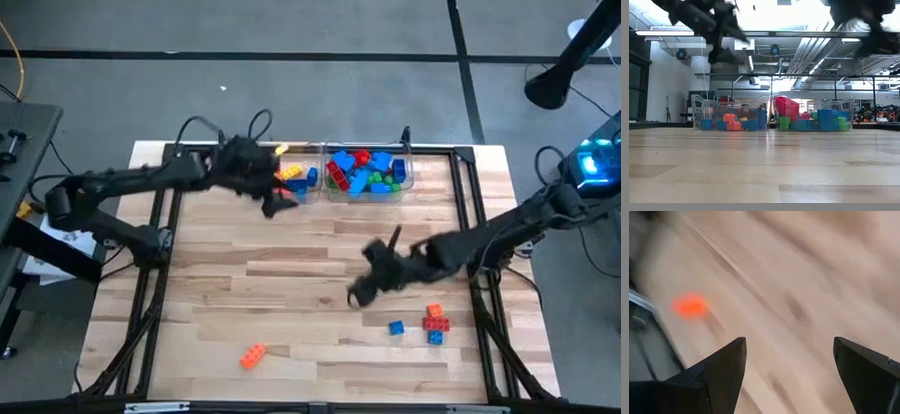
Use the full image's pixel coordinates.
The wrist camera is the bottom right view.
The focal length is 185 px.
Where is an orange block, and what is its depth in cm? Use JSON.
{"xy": [690, 305], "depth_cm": 39.0}
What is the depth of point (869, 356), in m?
0.08
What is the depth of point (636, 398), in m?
0.04
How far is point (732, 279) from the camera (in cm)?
33.3
